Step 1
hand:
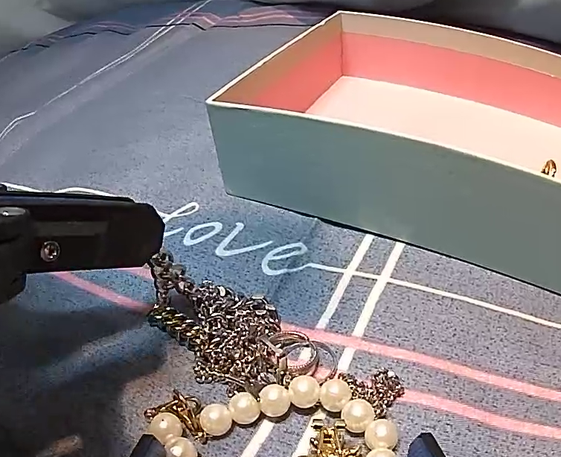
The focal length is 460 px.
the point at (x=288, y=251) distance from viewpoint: 185mm.
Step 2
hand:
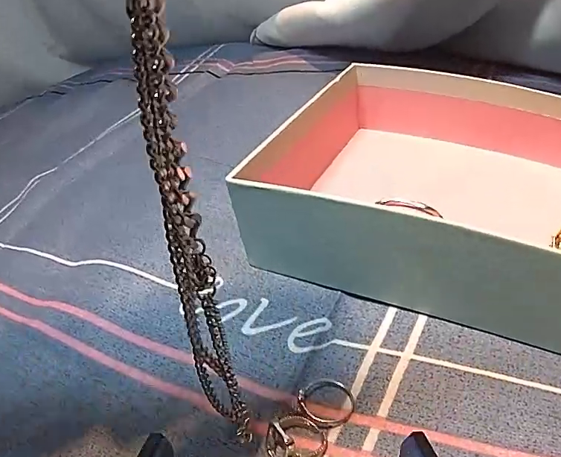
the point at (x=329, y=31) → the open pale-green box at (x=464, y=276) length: 307mm.
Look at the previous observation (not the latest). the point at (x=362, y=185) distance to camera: 177mm.
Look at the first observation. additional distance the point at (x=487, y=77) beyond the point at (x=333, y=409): 133mm.
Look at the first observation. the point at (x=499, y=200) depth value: 149mm.
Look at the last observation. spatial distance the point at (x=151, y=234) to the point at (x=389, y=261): 136mm.
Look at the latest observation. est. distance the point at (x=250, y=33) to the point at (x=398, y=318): 467mm.
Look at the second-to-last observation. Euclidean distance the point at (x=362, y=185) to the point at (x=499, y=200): 53mm.
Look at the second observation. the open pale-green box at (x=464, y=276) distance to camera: 159mm.
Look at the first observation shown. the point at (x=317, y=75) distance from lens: 276mm.
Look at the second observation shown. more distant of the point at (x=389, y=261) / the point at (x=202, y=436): The point at (x=389, y=261).
